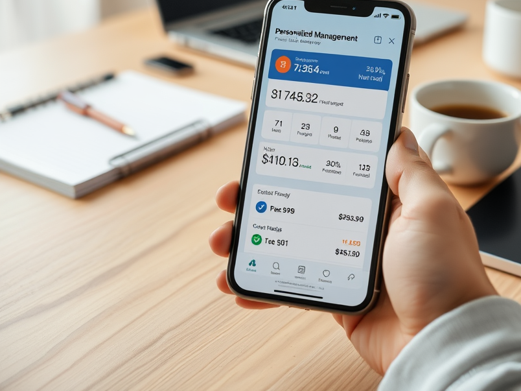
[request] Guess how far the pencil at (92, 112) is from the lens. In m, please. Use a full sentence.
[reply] The pencil at (92, 112) lies at roughly 1.099 m from the camera.
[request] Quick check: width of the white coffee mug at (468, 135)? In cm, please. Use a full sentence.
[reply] The white coffee mug at (468, 135) measures 10.7 cm across.
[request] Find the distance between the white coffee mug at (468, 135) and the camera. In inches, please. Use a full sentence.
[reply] The camera is separated from the white coffee mug at (468, 135) by 38.0 in.
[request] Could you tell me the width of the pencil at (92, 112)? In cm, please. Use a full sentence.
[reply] Width-wise, the pencil at (92, 112) comes in at 1.1 cm.
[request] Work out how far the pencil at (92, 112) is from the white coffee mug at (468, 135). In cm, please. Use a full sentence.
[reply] A string stretched from the pencil at (92, 112) to the white coffee mug at (468, 135) would measure 43.2 cm.
